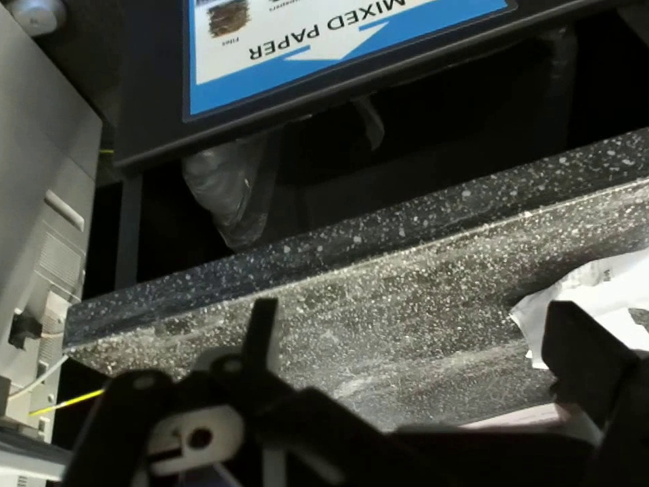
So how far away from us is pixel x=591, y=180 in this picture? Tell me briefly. Looking through the camera, pixel x=591, y=180 is about 28.5cm away.
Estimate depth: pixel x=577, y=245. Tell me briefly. From the viewpoint of this photo, pixel x=577, y=245 is 31.9cm away.
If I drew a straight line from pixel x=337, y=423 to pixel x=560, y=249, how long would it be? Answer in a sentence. The direct distance between pixel x=337, y=423 and pixel x=560, y=249 works out to 27.5cm.
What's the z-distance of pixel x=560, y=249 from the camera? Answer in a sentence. From the look of it, pixel x=560, y=249 is 31.9cm from the camera.
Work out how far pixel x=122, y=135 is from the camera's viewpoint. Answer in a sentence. Seen from the camera, pixel x=122, y=135 lies at a depth of 44.9cm.
